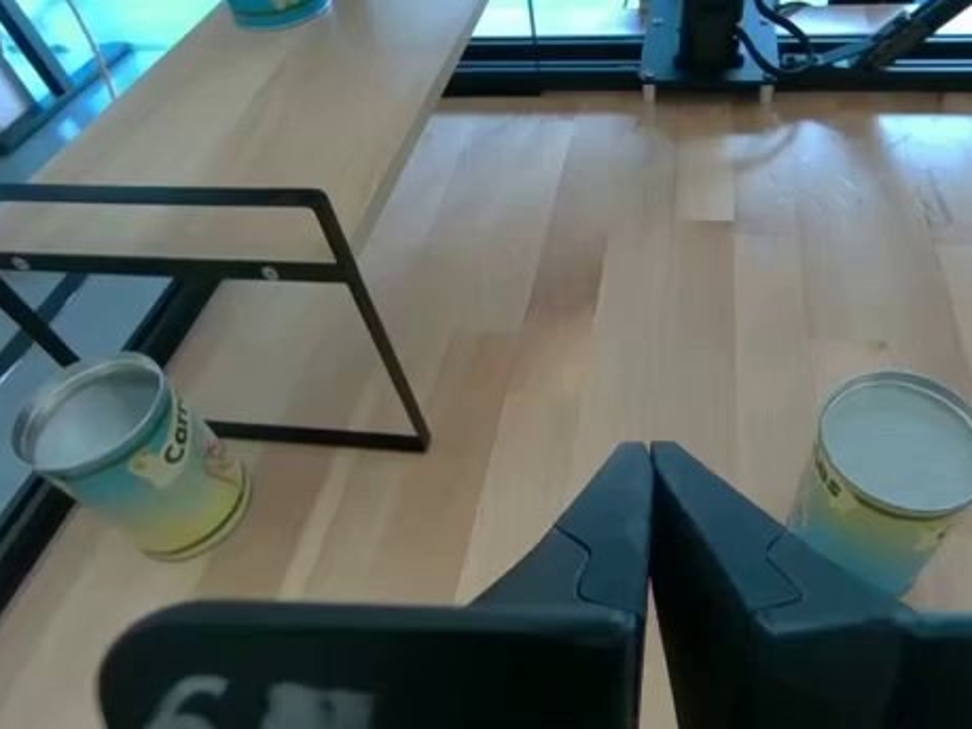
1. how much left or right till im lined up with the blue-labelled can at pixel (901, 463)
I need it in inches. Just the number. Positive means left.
-4.7
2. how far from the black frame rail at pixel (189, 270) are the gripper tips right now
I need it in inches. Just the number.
11.0
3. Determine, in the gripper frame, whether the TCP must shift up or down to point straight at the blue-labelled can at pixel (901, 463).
down
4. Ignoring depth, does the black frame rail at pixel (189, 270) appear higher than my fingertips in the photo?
yes
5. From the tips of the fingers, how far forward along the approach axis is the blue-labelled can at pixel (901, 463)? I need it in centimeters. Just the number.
14.7
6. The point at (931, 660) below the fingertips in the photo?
yes
